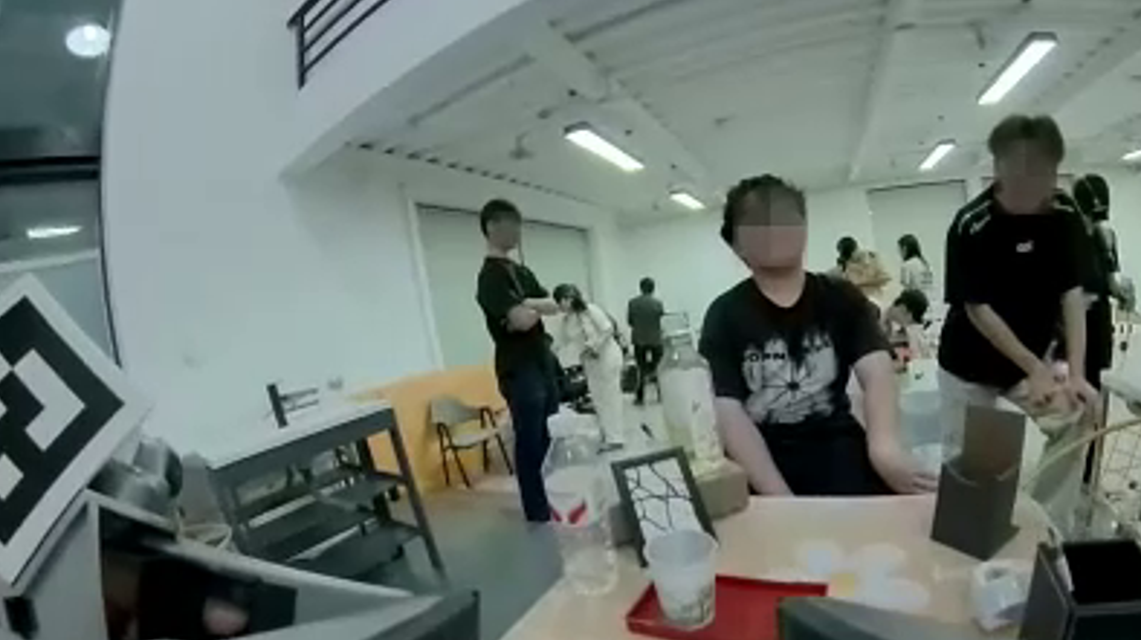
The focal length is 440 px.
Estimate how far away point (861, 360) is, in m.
0.972
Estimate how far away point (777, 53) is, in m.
2.488
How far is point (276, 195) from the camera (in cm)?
232.4
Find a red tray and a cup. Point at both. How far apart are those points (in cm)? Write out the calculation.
Red tray: pixel (742, 624), depth ~ 39.5 cm
Cup: pixel (696, 551), depth ~ 43.1 cm
Offset across the image ~ 7.9 cm
Depth offset = 43.1 - 39.5 = 3.6 cm
Straight-line distance = sqrt(offset across the image**2 + depth offset**2) = sqrt(7.9**2 + 3.6**2) = 8.7 cm
